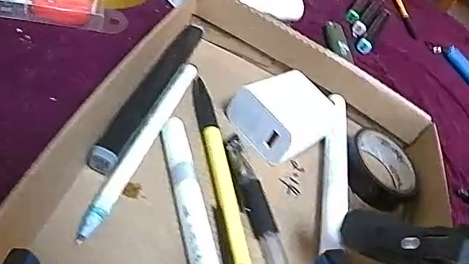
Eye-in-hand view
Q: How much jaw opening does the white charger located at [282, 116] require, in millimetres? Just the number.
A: 53
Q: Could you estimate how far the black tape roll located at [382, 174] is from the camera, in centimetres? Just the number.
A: 28
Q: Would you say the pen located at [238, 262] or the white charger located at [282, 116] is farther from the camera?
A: white charger
